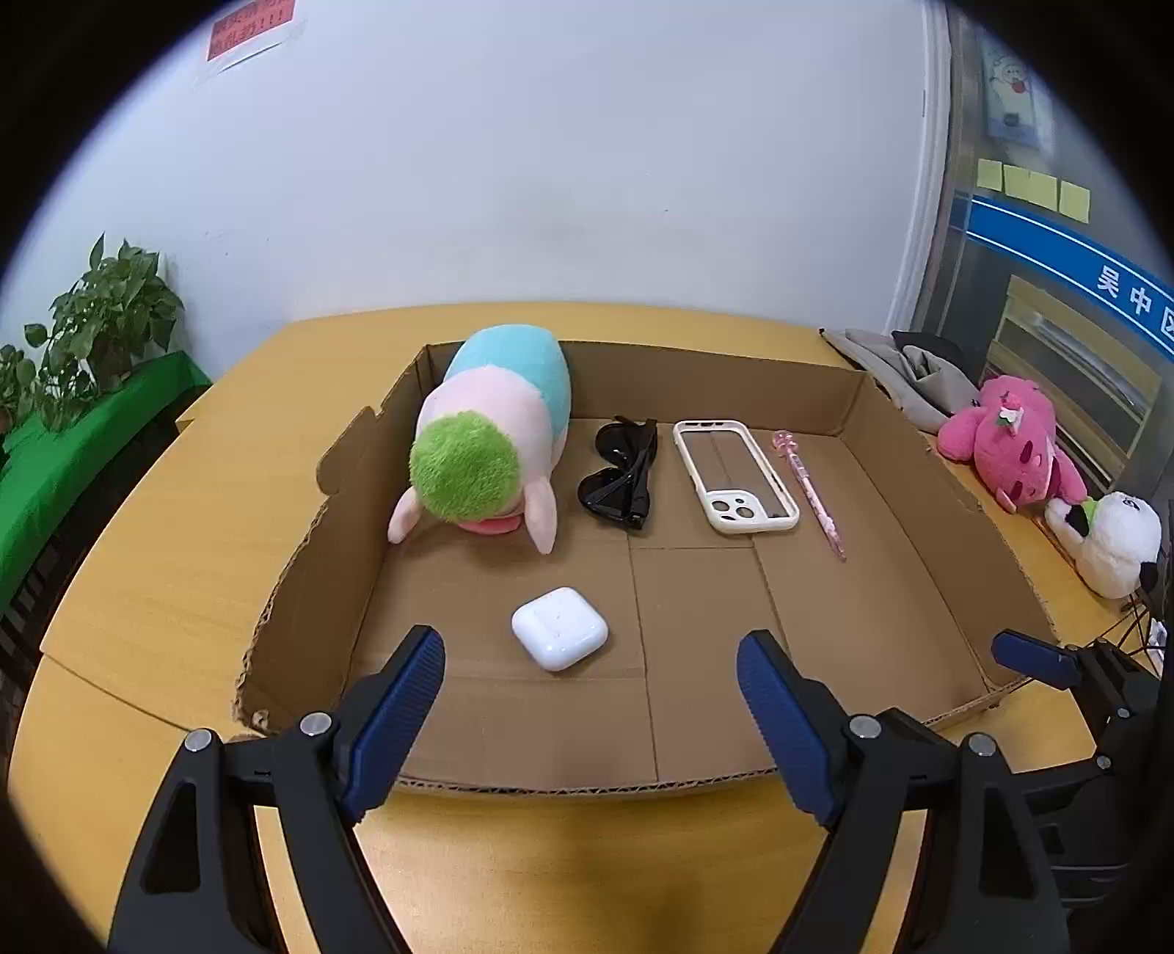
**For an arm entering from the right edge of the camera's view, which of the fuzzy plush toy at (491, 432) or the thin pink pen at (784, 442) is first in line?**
the thin pink pen

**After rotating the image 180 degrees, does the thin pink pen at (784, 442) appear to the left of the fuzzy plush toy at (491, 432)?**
yes

